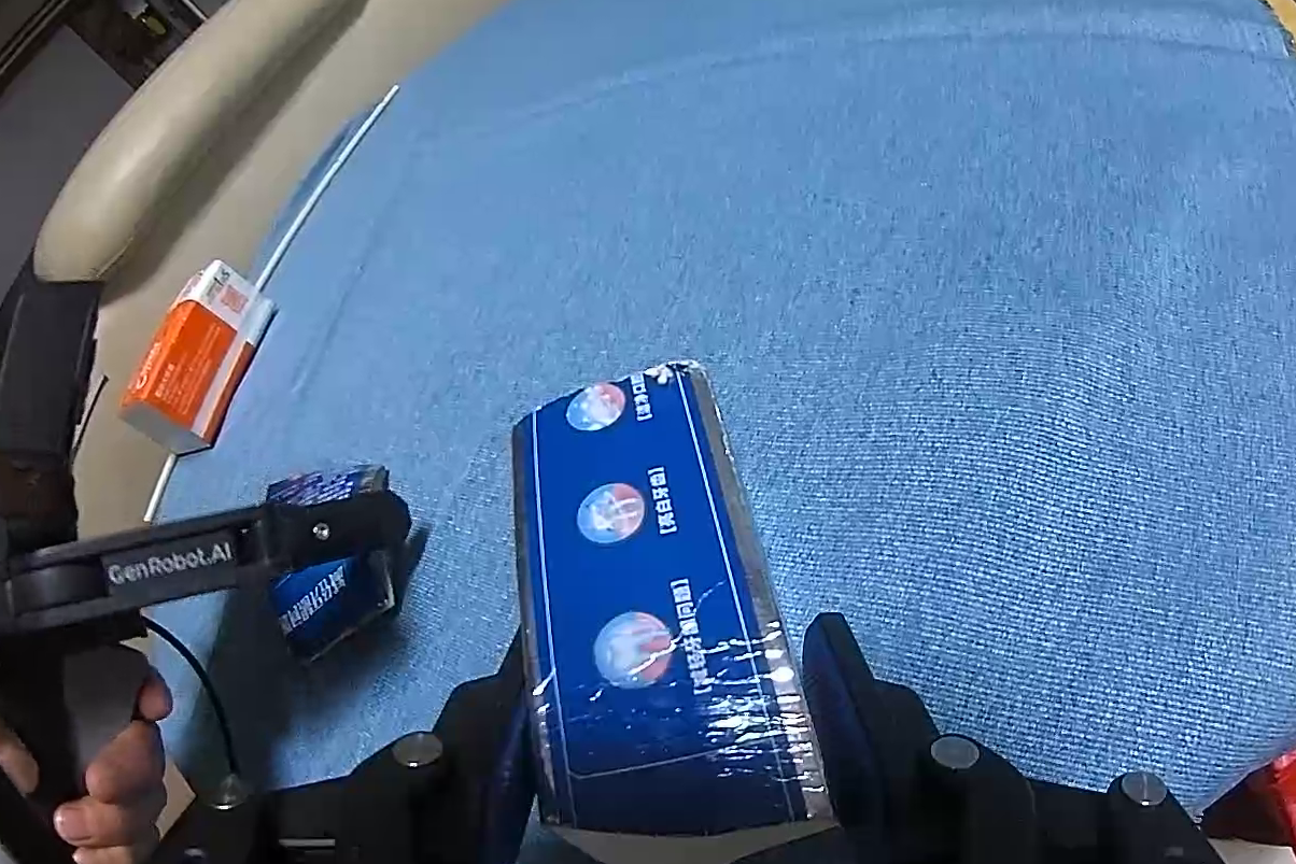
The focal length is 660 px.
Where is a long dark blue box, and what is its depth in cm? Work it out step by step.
Position in the image: (657, 607)
Endpoints: (521, 626), (772, 592)
Size in the image = √((772 − 521)² + (626 − 592)²) = 253 px
Physical size ≈ 4.1 cm
Distance = focal length × physical size / size in the image = 660 × 4.1 / 253 = 10.7 cm
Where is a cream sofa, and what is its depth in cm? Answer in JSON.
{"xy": [237, 123], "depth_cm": 52.9}
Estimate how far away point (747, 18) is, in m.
0.31
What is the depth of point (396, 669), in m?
0.20
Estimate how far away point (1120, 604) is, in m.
0.11
